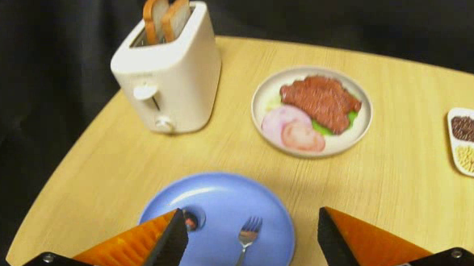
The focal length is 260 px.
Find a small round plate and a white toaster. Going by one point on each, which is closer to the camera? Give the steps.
Small round plate: at (284, 125), depth ≈ 41.6 cm
White toaster: at (166, 72), depth ≈ 33.1 cm
Comparison: 33.1 < 41.6
Closer to the camera: white toaster
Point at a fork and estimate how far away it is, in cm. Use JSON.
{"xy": [252, 227], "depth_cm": 30.1}
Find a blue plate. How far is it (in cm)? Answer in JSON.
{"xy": [224, 197], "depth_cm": 33.6}
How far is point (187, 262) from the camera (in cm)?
26.8
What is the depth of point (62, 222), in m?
0.311
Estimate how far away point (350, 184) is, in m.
0.339
